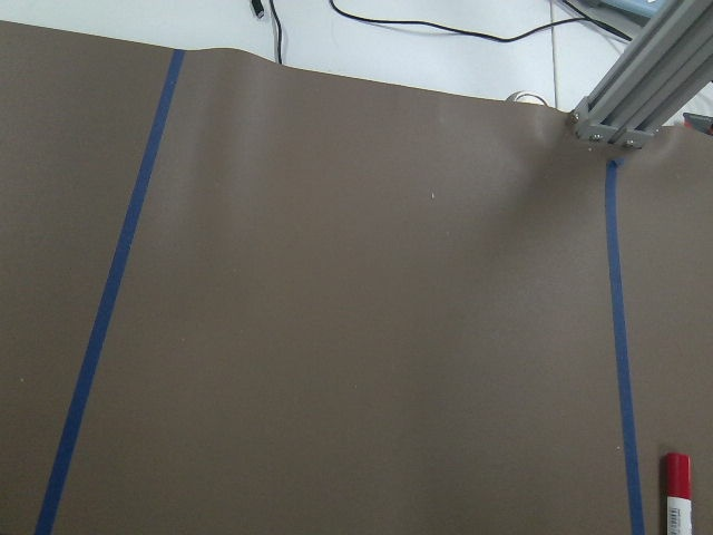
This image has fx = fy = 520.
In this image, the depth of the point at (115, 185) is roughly 411 mm.
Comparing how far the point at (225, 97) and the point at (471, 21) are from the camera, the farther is the point at (471, 21).
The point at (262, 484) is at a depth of 350 mm.
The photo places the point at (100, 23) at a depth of 593 mm.
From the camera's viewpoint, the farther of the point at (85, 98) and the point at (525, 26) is the point at (525, 26).
